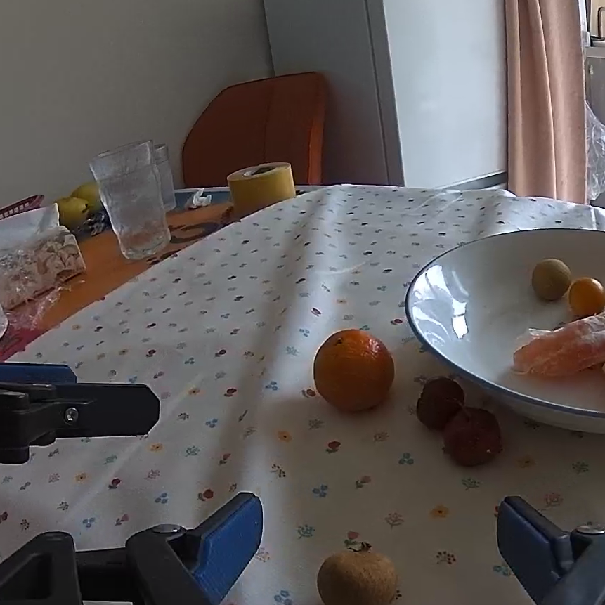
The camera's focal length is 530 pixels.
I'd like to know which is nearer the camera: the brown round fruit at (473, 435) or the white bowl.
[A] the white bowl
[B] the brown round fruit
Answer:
[B]
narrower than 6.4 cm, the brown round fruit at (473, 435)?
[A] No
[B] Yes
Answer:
[B]
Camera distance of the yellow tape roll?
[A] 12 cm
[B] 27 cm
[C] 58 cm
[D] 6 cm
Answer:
[C]
